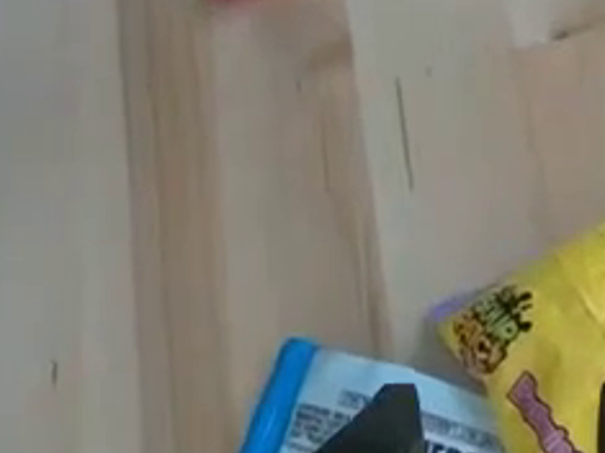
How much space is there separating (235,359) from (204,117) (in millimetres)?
77

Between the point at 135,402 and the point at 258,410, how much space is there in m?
0.04

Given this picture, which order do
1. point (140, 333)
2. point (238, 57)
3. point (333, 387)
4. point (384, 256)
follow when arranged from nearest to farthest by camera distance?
1. point (333, 387)
2. point (384, 256)
3. point (140, 333)
4. point (238, 57)

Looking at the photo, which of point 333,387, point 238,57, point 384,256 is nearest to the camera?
point 333,387

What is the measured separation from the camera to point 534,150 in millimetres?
213

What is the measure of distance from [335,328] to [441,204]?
0.04 m

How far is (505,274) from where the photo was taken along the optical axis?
20.3 centimetres

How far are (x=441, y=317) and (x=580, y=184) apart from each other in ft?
0.16

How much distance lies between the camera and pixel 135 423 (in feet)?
0.75

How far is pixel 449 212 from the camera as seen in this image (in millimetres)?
216

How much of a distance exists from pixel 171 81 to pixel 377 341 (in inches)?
4.40

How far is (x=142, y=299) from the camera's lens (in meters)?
0.24

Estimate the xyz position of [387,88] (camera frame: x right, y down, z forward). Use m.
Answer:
(0.025, -0.039, 0.239)

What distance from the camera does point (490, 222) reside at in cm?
21.0

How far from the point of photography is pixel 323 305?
22.0 centimetres

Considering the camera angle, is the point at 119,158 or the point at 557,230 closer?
the point at 557,230

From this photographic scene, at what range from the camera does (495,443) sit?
17.0 centimetres

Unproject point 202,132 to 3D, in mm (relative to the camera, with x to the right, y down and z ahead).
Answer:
(-28, -27, 259)

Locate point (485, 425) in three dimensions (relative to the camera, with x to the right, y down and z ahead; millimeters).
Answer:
(39, 42, 173)

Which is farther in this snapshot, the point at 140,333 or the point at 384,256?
the point at 140,333

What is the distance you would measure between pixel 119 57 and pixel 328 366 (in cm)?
13.6

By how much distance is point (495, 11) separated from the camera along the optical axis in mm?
235

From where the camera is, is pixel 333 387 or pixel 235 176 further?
pixel 235 176
